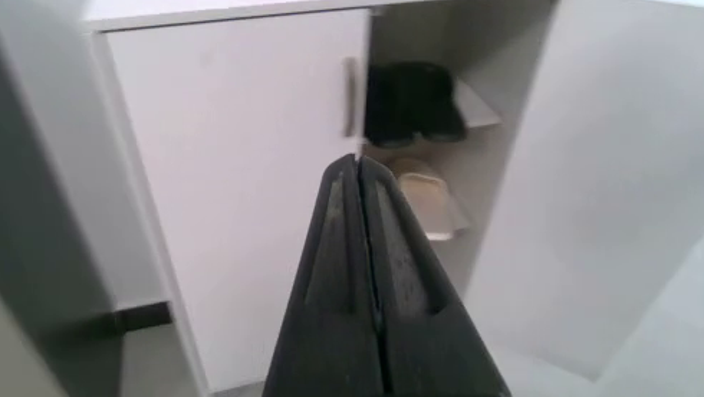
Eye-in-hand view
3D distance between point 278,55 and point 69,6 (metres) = 0.353
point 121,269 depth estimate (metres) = 0.892
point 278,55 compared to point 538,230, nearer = point 278,55
